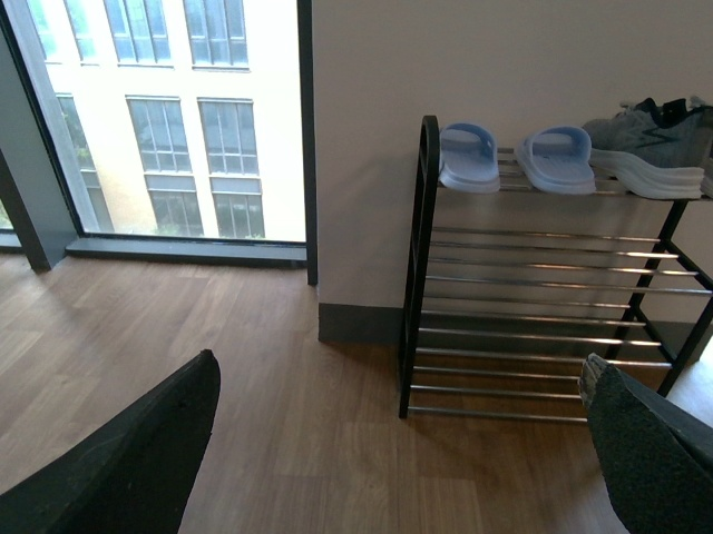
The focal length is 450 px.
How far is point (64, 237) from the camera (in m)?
1.401
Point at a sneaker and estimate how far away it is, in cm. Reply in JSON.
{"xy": [654, 147], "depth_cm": 59.8}
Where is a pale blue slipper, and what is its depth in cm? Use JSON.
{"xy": [553, 156], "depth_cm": 65.2}
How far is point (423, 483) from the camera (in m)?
0.746
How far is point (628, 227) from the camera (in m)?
0.884
